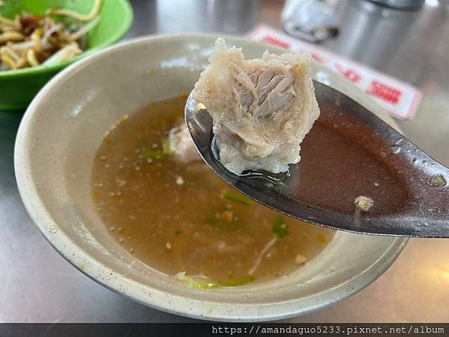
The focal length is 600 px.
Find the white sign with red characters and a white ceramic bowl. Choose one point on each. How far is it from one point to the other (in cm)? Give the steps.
White sign with red characters: at (353, 71), depth ~ 34.5 cm
White ceramic bowl: at (87, 236), depth ~ 19.9 cm
Difference in the image plane ~ 14.2 cm
Depth difference = 34.5 - 19.9 = 14.6 cm
Straight-line distance = sqrt(difference in the image plane**2 + depth difference**2) = sqrt(14.2**2 + 14.6**2) = 20.4 cm
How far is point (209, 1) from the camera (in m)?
0.44
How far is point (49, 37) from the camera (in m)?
0.30
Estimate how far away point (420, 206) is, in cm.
19.7
